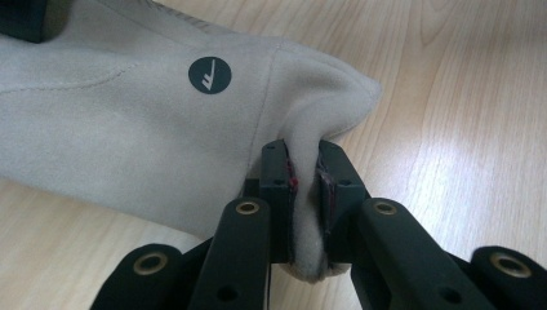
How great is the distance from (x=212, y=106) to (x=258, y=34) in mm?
71

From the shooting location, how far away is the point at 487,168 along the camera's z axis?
0.14 metres

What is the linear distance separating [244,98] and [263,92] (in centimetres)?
1.1

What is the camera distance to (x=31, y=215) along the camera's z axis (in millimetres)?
158

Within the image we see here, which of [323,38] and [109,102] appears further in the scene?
[323,38]

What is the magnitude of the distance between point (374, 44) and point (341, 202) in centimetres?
13.8

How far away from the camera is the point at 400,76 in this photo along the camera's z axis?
167 millimetres

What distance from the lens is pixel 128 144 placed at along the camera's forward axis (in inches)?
5.78

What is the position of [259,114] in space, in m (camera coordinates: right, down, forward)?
(-0.007, -0.022, 0.147)

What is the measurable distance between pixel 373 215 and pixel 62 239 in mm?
165

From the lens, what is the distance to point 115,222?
152mm

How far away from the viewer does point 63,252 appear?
149 millimetres

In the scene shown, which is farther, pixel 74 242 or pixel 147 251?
pixel 74 242

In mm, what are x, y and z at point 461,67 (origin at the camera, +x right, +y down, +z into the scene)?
(111, -52, 165)

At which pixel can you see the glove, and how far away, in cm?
(149,122), 15.1 cm

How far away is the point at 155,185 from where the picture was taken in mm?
141

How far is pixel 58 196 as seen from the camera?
0.16 m

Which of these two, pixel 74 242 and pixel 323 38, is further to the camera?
pixel 323 38
